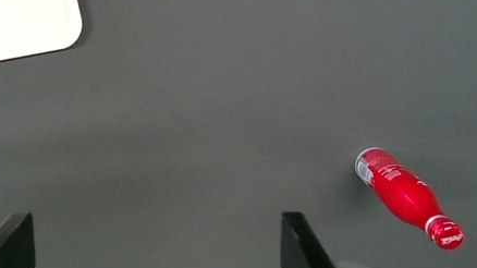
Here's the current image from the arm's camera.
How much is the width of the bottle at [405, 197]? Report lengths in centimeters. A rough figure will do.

5cm

